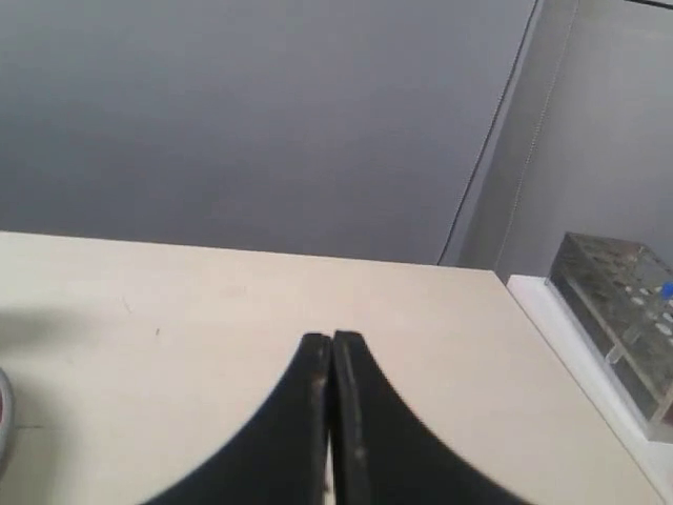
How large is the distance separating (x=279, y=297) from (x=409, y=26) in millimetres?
501

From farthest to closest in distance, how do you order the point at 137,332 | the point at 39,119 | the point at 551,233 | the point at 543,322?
the point at 551,233 → the point at 39,119 → the point at 543,322 → the point at 137,332

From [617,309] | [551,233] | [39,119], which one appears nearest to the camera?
[617,309]

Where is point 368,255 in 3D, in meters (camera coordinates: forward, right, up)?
(1.024, 0.067, -0.049)

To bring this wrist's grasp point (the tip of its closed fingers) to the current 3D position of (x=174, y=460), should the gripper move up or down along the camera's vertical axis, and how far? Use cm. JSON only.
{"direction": "down", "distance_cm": 14.5}

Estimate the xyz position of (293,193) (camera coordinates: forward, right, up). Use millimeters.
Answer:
(935, -74, 67)

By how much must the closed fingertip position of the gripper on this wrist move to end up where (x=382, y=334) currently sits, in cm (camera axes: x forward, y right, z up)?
(46.0, 5.3, -8.4)

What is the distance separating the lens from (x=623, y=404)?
20.94 inches

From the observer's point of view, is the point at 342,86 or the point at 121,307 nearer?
the point at 121,307

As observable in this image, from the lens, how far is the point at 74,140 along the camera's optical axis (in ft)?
2.766

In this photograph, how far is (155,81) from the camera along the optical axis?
82.0 centimetres

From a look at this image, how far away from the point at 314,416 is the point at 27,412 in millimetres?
432

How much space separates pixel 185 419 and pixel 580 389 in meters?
0.401

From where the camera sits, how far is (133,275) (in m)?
0.606

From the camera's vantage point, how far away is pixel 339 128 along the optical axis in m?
0.893

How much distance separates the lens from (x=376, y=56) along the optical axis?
0.851 meters

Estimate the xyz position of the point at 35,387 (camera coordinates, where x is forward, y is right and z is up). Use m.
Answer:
(0.442, -0.253, -0.133)

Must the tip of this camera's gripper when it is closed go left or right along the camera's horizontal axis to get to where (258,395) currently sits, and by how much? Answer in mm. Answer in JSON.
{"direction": "left", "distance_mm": 69}

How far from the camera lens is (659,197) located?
3.033ft

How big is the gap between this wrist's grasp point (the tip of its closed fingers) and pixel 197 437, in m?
0.350

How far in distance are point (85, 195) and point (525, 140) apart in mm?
770

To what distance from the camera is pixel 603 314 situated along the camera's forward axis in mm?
587

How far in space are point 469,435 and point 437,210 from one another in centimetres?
57.2

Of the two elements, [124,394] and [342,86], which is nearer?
[124,394]

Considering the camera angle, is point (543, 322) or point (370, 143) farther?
point (370, 143)

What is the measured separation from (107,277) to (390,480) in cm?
59.4

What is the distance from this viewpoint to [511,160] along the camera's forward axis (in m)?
0.945
